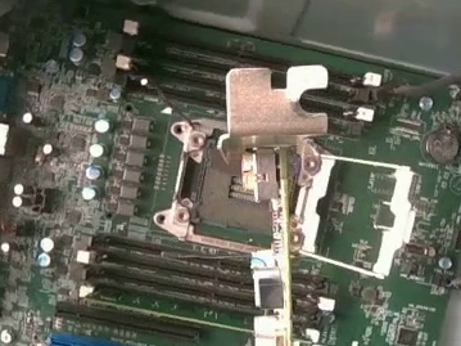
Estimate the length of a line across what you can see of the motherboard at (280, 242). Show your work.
Physical size ≈ 28.4 cm
Endpoints: (3, 236), (460, 247)
Size in the image = √((460 - 3)² + (247 - 236)²) = 457 px
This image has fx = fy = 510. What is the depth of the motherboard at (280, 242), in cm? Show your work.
Depth = focal length × physical size / size in the image = 510 × 28.4 / 457 = 31.7 cm
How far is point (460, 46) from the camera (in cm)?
25.3
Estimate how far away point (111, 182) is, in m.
0.311
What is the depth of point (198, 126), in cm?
30.7
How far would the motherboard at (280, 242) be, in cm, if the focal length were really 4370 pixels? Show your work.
Depth = focal length × physical size / size in the image = 4370 × 28.4 / 457 = 271.6 cm
